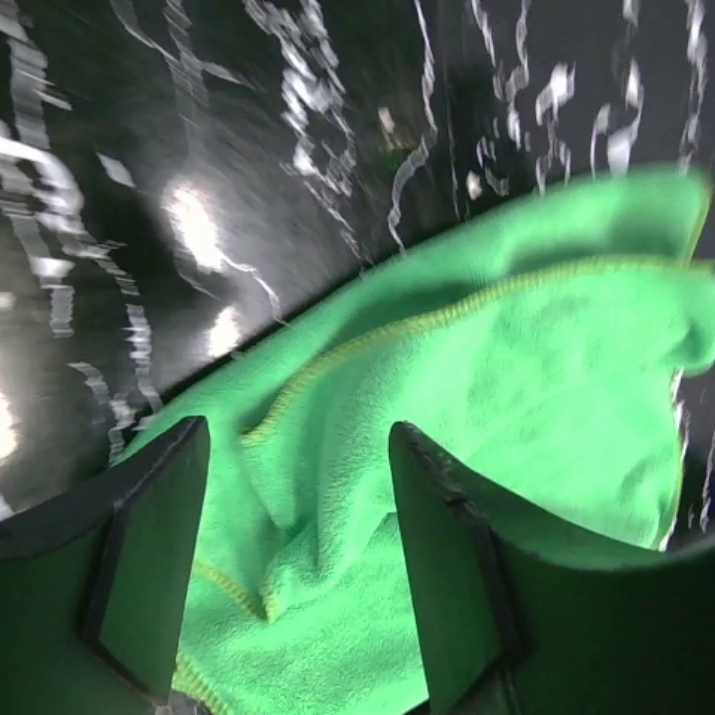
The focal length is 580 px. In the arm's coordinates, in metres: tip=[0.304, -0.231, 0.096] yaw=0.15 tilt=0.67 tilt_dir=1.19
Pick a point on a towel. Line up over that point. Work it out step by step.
Towel: pixel (531, 335)
Spot straight below the gripper: (219, 350)
Error right in the image: about 0.129 m
Error up in the image: about 0.002 m
Image right, in the arm's axes = (cos(yaw), sin(yaw)) = (cos(0.15), sin(0.15)) = (0.989, 0.149)
Image up, in the arm's axes = (-sin(yaw), cos(yaw)) = (-0.149, 0.989)
Move = error right * image right + error up * image up = 0.129 * (0.989, 0.149) + 0.002 * (-0.149, 0.989) = (0.127, 0.021) m
Goal = tip + move = (0.304, -0.231) + (0.127, 0.021) = (0.431, -0.210) m
Length of the move = sqrt(0.127^2 + 0.021^2) = 0.129 m
Already lined up (within 0.02 m)? 0.129 >= 0.02, so no
